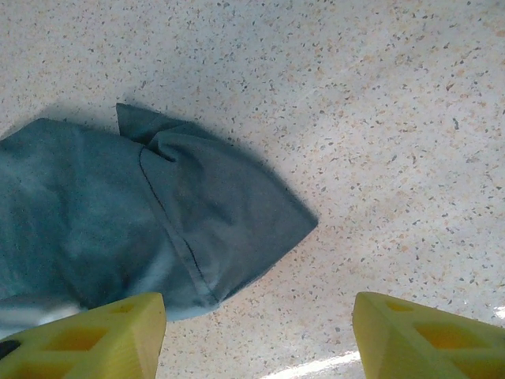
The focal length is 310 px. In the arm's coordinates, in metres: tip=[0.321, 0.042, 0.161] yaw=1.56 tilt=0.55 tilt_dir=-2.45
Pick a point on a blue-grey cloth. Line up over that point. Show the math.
Blue-grey cloth: at (156, 207)
Going straight down, the gripper lands at: (329, 228)
Offset right in the picture ≈ -0.140 m
Offset up in the picture ≈ 0.015 m
Picture right, in the arm's axes = (cos(yaw), sin(yaw)) = (cos(1.56), sin(1.56)) = (0.011, 1.000)
Picture up, in the arm's axes = (-sin(yaw), cos(yaw)) = (-1.000, 0.011)
Move = offset right × picture right + offset up × picture up = -0.140 × (0.011, 1.000) + 0.015 × (-1.000, 0.011) = (-0.017, -0.140) m
Target = tip + move = (0.321, 0.042) + (-0.017, -0.140) = (0.304, -0.098) m
Length of the move = √((-0.017)² + (-0.140)²) = 0.141 m
Lined up before moving (within 0.02 m)? 0.141 ≥ 0.02, so no
